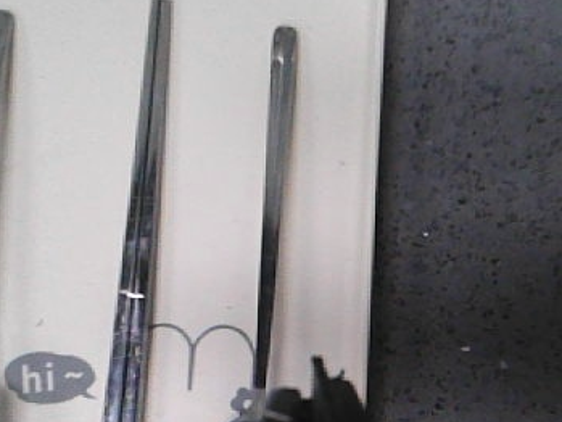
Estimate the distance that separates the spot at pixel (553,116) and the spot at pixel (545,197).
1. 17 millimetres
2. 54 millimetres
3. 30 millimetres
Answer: 3
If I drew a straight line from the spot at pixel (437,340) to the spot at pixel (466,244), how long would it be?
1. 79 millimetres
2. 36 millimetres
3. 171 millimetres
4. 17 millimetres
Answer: 2
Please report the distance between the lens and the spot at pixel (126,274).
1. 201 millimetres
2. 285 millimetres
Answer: 2
